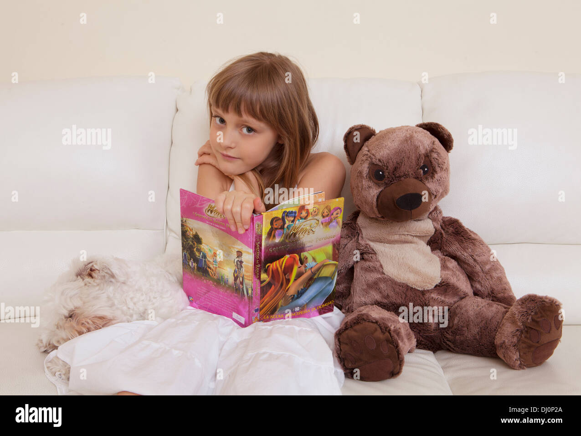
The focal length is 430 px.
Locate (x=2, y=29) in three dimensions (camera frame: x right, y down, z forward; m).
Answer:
(-1.00, -0.65, 1.47)

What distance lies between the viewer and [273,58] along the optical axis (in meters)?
1.03

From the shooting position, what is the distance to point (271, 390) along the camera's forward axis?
2.03ft

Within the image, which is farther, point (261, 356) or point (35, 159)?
point (35, 159)

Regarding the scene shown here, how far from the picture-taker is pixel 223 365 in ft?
2.36

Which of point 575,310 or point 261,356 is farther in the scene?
point 575,310

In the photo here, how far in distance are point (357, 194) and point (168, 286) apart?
1.49 feet

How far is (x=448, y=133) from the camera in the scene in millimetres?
934

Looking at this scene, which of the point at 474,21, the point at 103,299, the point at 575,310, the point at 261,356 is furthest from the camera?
the point at 474,21

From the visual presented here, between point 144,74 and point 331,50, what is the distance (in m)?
0.65

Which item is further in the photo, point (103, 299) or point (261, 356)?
point (103, 299)

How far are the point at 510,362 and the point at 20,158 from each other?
124cm

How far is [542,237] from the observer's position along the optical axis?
3.68ft

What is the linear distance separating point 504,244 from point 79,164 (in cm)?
115

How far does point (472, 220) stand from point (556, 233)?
231mm

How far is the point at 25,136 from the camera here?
1138 millimetres

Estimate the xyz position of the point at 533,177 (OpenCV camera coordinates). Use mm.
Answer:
(622, -104, 1091)

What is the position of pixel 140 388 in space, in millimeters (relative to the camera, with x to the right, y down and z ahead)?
(-221, 250, 625)

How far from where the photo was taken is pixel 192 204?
0.85 m

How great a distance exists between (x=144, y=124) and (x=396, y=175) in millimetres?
720

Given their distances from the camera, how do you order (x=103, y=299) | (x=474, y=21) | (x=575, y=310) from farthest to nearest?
(x=474, y=21)
(x=575, y=310)
(x=103, y=299)

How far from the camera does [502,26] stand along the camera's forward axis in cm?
138

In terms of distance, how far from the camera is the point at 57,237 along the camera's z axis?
1.15 m
